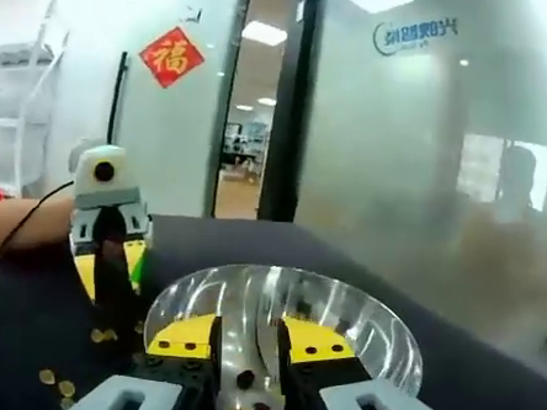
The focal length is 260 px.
> Along the viewing direction, how far away is the bowl near column 372, row 326 (inches)? No need to be exact.
8 in.
> Is the spot at column 126, row 69 more distant from the camera than 100 in? Write 1 for yes and 0 for no.
0
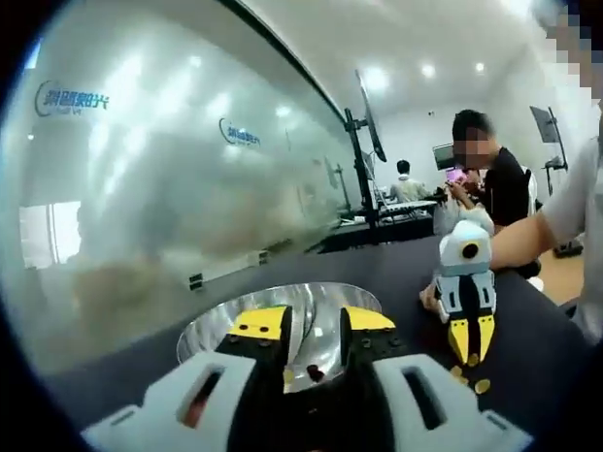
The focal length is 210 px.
> Along the viewing direction, how far away is the steel bowl near column 217, row 332 (inches)? No need to be exact.
8 in.
> Is the spot at column 272, row 95 more distant from the camera than 18 in? Write 1 for yes and 0 for no.
1
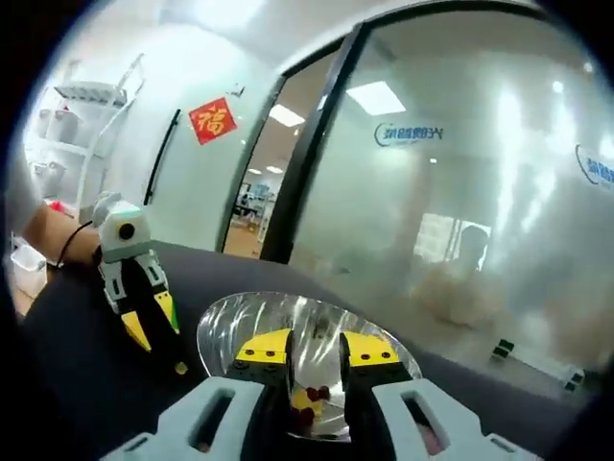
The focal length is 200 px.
> Along the viewing direction, how far away is the steel bowl near column 307, row 355 (inches)? No need to be exact.
8 in.
> Is the spot at column 336, row 206 more distant from the camera than 10 in? Write 1 for yes and 0 for no.
1
